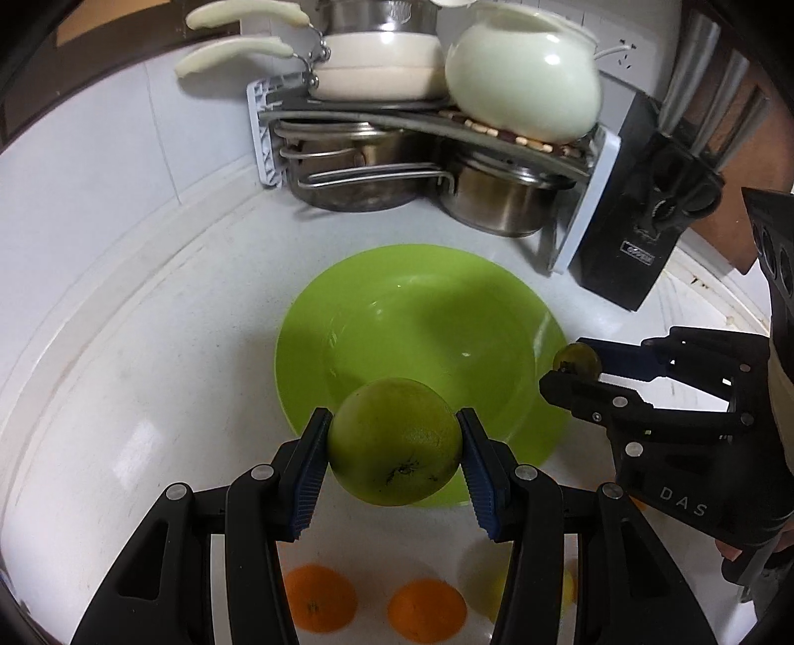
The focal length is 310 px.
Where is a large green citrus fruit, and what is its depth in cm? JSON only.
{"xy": [394, 442], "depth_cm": 9.4}
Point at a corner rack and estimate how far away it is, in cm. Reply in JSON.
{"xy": [417, 124], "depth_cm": 23.0}
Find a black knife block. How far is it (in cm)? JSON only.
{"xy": [640, 233], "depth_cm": 21.9}
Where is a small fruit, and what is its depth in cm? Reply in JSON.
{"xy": [577, 360], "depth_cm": 13.5}
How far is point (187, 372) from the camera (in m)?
0.209
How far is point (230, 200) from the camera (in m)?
0.339
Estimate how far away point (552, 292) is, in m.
0.283
